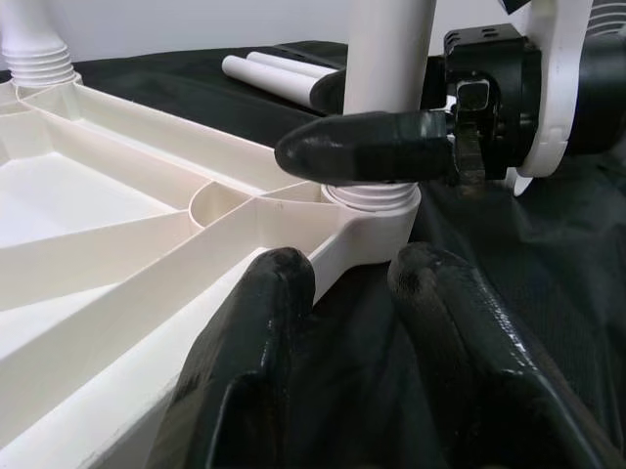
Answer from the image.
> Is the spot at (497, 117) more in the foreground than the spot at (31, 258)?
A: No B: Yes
B
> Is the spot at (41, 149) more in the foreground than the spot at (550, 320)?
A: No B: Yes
A
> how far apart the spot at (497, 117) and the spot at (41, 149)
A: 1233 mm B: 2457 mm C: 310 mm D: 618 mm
C
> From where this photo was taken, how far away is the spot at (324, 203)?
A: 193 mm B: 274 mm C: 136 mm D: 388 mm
A
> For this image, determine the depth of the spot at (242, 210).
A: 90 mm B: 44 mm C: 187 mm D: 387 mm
C
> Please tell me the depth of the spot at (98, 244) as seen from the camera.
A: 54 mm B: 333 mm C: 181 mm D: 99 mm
C
